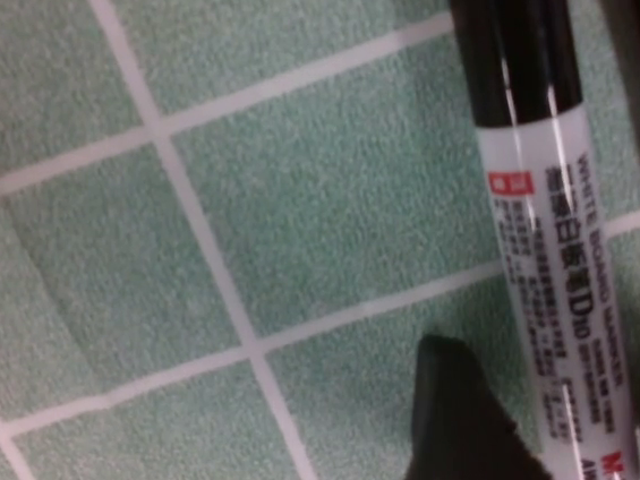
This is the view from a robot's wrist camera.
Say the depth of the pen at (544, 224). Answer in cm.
8.9 cm.

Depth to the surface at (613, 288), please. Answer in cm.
9.4 cm.

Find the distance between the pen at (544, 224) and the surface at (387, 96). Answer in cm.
2.8 cm.

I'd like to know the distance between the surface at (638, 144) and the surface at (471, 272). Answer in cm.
2.9 cm.

